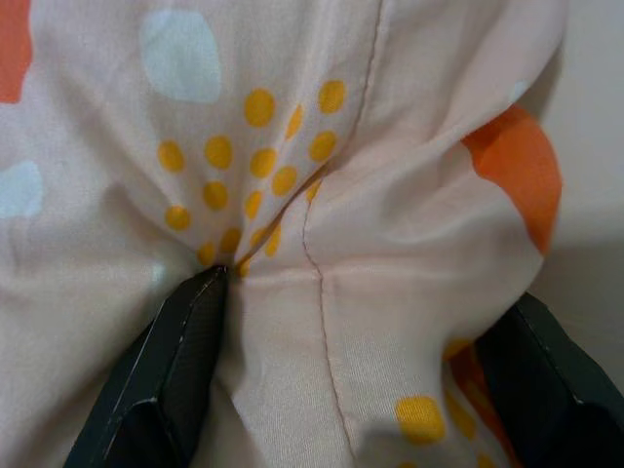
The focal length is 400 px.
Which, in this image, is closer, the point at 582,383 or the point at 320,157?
the point at 582,383

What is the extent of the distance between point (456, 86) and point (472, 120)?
1.0 centimetres

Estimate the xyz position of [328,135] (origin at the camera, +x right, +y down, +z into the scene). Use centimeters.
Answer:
(0.3, -2.0, 8.5)

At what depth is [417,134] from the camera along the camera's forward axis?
0.287 feet

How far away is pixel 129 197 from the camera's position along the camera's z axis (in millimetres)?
81

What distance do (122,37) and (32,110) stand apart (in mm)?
24

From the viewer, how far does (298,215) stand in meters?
0.089

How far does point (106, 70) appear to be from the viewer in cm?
7.8

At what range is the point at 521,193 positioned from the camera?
82mm

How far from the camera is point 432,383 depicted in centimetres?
7.0

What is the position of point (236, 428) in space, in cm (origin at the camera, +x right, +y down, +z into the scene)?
(-1.5, 4.0, 7.8)

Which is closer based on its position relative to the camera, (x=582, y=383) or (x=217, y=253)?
(x=582, y=383)

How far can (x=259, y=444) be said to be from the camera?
0.074m

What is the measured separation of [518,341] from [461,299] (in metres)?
0.013

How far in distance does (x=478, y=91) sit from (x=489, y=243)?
0.113ft

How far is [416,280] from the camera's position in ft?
0.256

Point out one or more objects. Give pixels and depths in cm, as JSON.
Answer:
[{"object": "pillow", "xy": [322, 272], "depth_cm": 8.9}]
